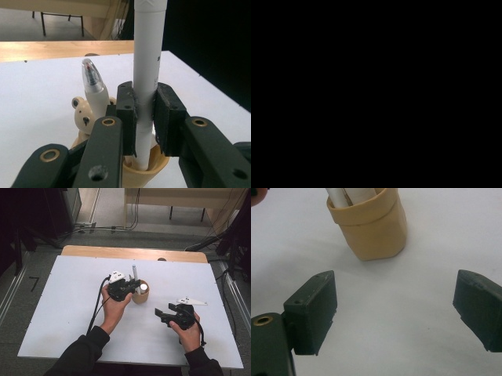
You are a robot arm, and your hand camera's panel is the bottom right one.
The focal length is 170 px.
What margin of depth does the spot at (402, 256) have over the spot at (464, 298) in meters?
Roughly 0.107 m.

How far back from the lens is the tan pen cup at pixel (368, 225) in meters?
Roughly 0.157 m.

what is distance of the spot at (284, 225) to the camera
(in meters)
Roughly 0.330 m.

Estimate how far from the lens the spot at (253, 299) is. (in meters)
Roughly 0.238 m.

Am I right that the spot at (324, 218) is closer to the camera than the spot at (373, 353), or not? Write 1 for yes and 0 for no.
0

